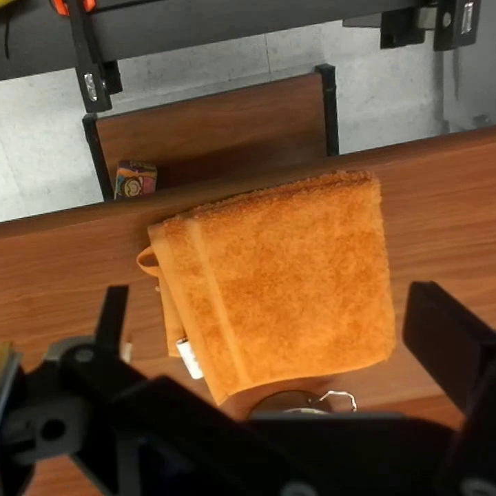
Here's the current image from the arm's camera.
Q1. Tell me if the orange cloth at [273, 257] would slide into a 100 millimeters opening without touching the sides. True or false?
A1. false

